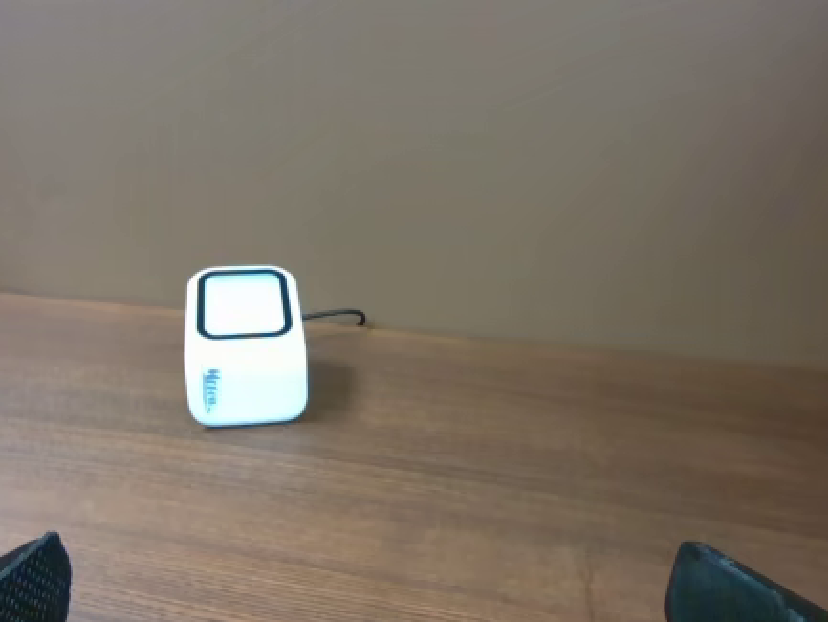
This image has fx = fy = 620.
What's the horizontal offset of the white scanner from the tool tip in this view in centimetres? For the white scanner: 9.3 centimeters left.
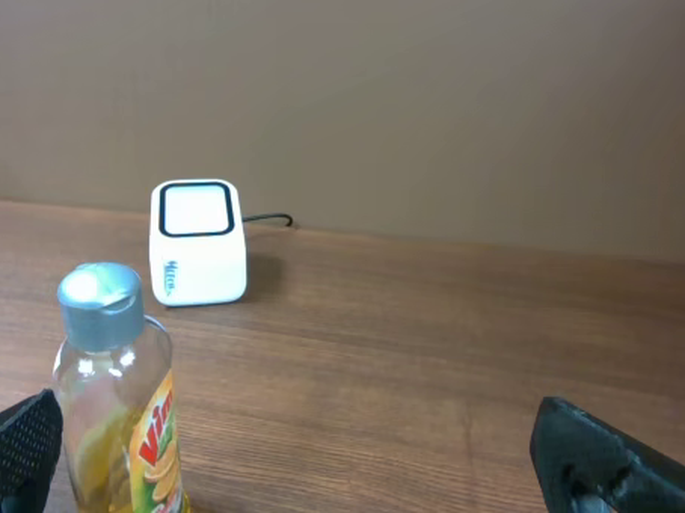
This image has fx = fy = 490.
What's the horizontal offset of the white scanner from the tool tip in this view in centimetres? For the white scanner: 9.2 centimeters left.
